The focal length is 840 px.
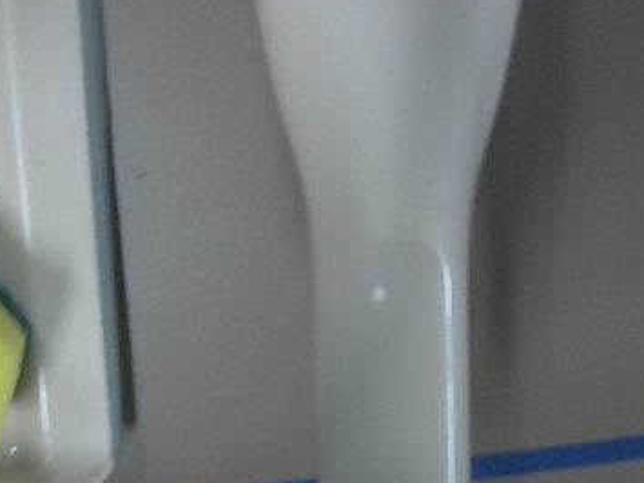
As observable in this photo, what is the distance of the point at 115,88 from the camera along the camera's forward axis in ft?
0.718

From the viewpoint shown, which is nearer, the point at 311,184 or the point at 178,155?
the point at 311,184

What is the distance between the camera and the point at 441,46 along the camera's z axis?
119mm

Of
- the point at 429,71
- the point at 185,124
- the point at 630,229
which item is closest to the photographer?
the point at 429,71

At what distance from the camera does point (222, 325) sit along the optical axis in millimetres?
244

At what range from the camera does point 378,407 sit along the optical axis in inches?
4.80

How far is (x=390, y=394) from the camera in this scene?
0.399ft

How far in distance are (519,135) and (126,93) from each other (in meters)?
0.107

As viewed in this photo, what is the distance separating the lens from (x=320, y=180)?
0.413 ft

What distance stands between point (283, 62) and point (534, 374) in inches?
6.55

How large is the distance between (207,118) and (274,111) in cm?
1.8

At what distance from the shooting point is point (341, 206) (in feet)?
0.405

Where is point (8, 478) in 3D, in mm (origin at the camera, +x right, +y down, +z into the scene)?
(-91, 69, 241)

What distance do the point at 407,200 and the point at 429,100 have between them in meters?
0.014

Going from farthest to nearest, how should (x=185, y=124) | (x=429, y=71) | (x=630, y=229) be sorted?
(x=630, y=229), (x=185, y=124), (x=429, y=71)

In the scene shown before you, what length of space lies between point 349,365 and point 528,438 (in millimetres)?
164

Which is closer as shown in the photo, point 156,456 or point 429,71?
point 429,71

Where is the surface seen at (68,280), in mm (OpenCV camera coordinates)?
(-68, 11, 226)

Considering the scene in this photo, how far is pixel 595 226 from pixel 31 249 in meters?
0.159

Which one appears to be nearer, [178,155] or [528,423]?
[178,155]

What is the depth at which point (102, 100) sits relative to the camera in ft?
0.723

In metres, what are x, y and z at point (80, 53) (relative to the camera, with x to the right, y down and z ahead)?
(-0.060, -0.046, 0.212)

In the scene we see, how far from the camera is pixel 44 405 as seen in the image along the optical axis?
23.9 centimetres
